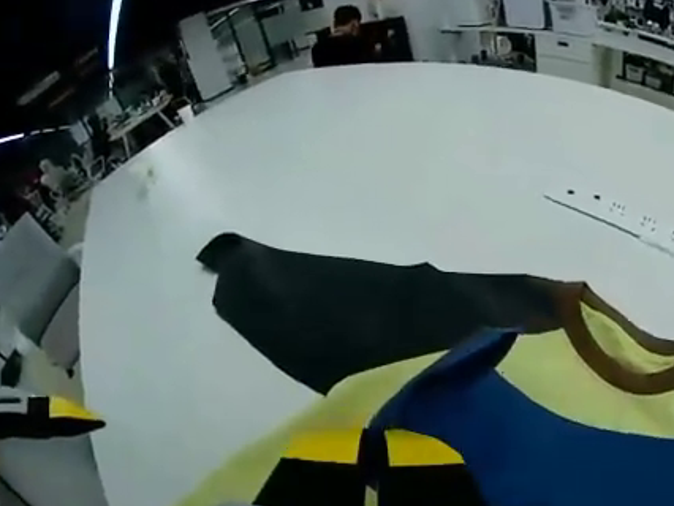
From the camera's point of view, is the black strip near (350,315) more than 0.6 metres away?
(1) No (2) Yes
(1) No

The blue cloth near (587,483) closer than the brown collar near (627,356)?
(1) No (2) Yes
(2) Yes

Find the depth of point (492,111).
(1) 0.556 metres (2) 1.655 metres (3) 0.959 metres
(1) 0.556 metres

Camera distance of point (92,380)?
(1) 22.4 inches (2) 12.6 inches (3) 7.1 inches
(2) 12.6 inches

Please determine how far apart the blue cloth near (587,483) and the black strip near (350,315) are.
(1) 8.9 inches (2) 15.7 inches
(1) 8.9 inches

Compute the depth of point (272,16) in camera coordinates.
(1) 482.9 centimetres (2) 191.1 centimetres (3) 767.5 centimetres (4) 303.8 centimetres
(1) 482.9 centimetres

